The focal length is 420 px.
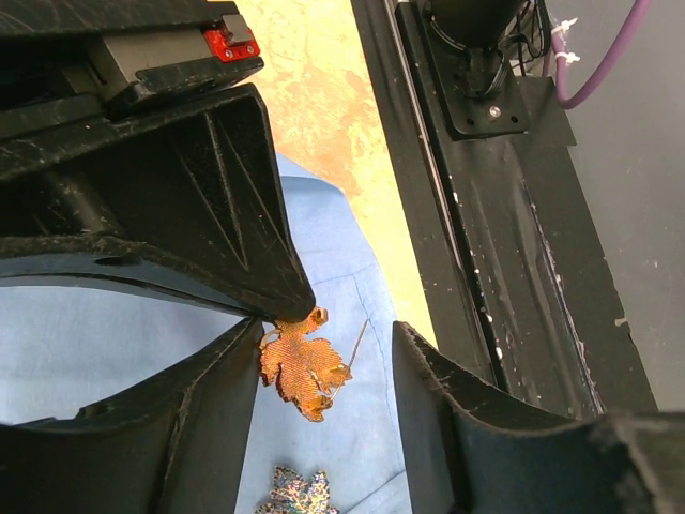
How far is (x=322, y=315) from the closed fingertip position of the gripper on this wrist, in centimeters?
1.5

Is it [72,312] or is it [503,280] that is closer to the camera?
[72,312]

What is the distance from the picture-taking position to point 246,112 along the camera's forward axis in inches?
5.00

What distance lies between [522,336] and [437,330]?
0.204 ft

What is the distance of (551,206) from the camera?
0.321 metres

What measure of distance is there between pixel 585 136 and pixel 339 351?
27.7 centimetres

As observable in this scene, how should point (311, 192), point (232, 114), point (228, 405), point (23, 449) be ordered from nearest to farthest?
point (23, 449) < point (228, 405) < point (232, 114) < point (311, 192)

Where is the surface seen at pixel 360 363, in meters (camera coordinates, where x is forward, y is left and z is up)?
(0.253, -0.007, -0.063)

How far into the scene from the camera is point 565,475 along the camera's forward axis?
3.8 cm

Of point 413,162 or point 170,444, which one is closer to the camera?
point 170,444

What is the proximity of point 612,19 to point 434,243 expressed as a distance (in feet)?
1.012

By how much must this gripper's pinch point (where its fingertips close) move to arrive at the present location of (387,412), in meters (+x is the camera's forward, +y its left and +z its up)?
(0.102, -0.031, -0.067)

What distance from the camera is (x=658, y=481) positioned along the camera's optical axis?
3.0 centimetres

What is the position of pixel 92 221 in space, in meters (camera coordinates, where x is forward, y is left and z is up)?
(0.083, 0.051, 0.008)

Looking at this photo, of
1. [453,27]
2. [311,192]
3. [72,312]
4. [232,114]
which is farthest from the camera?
[453,27]

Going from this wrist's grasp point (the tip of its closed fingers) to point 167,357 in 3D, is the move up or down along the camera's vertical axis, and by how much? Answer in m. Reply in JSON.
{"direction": "down", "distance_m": 0.029}

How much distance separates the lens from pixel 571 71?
1.199ft

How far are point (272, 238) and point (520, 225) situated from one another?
0.229 m

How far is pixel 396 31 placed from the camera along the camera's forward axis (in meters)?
0.342

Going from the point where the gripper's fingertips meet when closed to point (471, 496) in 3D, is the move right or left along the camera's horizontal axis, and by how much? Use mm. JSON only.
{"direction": "right", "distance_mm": 25}

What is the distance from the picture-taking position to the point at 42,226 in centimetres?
8.3

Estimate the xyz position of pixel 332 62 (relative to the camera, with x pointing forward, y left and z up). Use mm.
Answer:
(316, 13, 150)

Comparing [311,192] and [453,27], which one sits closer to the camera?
[311,192]

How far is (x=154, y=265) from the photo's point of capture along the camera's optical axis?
3.79 inches

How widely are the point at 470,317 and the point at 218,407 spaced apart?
0.745 feet

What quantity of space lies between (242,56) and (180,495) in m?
0.104

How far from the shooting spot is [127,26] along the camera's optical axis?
8.2 cm
